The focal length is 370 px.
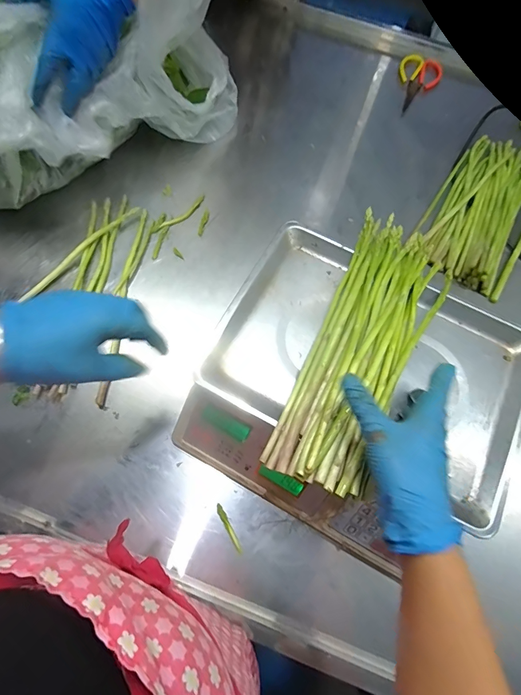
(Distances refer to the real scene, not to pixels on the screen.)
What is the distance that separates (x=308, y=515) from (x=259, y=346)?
20.8 centimetres

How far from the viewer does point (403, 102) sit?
0.72 meters

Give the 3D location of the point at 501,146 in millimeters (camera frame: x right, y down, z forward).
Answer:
(435, -362, 664)

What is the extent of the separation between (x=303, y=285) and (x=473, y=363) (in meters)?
0.22

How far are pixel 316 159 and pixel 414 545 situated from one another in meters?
0.63

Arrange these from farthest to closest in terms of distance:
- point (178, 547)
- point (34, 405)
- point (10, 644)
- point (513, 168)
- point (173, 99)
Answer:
point (513, 168) > point (173, 99) > point (34, 405) > point (178, 547) > point (10, 644)

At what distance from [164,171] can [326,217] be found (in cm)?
30.7

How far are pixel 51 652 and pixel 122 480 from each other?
0.29m

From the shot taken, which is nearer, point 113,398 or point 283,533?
point 283,533

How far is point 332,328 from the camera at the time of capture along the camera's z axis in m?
0.40

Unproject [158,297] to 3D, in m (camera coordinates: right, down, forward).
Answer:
(-0.153, -0.075, 0.551)

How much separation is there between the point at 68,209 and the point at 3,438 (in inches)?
14.34

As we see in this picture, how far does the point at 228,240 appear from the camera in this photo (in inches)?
23.55

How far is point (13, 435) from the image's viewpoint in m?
0.46

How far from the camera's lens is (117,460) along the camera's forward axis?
462 mm

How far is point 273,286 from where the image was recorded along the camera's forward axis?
0.45 metres

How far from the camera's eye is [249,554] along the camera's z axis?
433 mm

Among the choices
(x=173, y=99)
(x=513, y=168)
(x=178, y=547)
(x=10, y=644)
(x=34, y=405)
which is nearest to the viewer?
(x=10, y=644)

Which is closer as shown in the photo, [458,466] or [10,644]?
[10,644]

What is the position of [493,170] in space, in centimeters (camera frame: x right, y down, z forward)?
(40.5, -30.8, 63.9)

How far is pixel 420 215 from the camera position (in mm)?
629

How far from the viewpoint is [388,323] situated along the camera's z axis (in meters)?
0.40

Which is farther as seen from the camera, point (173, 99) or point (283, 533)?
point (173, 99)
